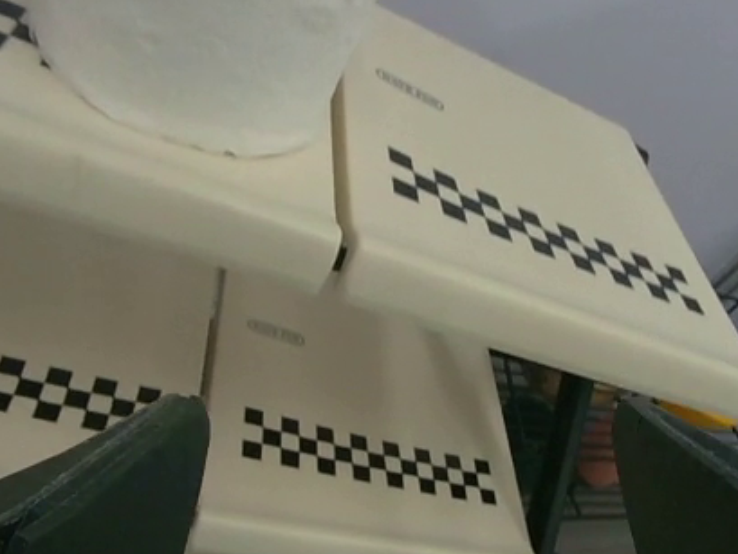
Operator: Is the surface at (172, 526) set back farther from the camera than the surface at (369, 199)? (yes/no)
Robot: No.
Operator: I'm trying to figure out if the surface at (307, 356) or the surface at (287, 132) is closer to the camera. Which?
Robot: surface at (287, 132)
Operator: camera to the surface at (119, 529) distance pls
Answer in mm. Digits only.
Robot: 107
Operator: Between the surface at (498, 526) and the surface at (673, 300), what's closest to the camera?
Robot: surface at (673, 300)
